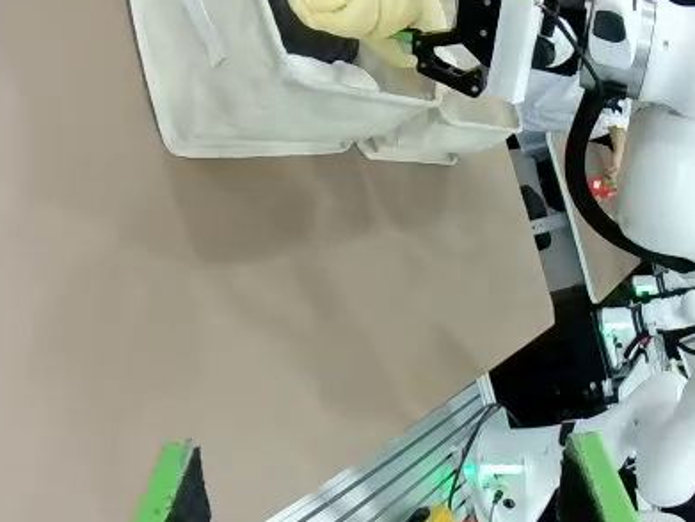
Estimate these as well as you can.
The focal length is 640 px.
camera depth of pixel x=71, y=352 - 403 mm
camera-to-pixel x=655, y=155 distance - 483 mm
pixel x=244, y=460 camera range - 500 mm
